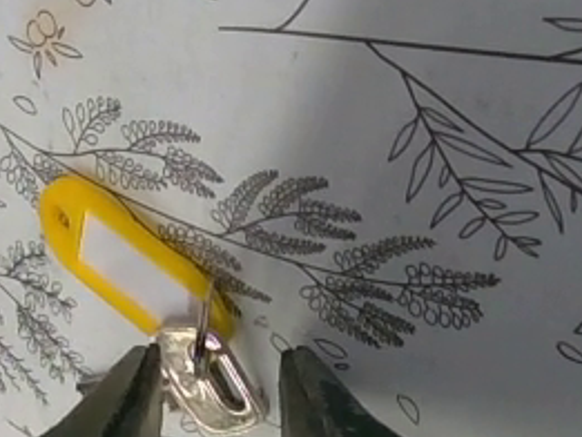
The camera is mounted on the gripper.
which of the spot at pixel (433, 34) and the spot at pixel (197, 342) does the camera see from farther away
spot at pixel (197, 342)
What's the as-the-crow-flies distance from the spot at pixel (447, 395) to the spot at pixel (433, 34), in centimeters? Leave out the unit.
5.5
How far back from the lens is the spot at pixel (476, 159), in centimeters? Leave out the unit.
12.1
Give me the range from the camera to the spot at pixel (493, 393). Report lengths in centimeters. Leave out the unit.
13.1
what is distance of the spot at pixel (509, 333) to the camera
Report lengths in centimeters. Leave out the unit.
12.7
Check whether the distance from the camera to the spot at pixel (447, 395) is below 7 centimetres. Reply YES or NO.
NO
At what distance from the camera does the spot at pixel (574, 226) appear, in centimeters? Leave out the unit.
11.6
